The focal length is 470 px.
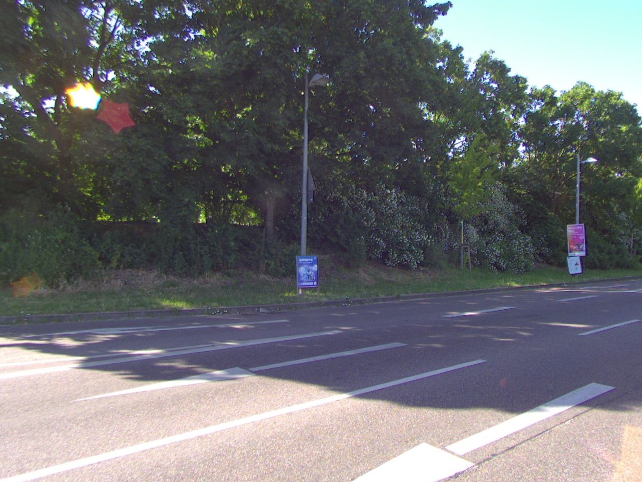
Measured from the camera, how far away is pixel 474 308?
12.3 metres

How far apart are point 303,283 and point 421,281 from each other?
22.2 feet

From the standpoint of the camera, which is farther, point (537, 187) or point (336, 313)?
point (537, 187)

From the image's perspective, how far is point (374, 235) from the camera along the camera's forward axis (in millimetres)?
20096

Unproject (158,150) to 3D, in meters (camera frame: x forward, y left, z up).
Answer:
(12.22, 4.24, 2.26)

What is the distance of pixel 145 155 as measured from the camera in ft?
39.2

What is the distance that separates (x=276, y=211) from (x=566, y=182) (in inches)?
1008

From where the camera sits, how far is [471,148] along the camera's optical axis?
22.7 metres

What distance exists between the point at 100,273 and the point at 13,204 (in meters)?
5.48

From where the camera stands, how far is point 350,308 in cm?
1224

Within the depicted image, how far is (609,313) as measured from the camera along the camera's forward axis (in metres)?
11.3

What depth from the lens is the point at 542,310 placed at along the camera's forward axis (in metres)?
11.9

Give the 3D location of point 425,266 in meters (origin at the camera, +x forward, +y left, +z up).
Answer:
(21.36, -4.70, -1.13)

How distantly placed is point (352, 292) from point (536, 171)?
22325 mm

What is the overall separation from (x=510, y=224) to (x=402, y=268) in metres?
10.3

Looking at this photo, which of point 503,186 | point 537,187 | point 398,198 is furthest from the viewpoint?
point 537,187

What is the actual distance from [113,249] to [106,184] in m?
4.82

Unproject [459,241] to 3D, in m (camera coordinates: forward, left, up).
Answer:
(24.35, -7.12, 0.00)

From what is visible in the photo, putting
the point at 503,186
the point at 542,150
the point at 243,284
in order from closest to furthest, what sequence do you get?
1. the point at 243,284
2. the point at 503,186
3. the point at 542,150

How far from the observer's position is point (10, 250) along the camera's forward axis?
1174 centimetres

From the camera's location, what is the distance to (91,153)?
459 inches

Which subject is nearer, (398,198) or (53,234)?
(53,234)

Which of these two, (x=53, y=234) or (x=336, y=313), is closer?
(x=336, y=313)
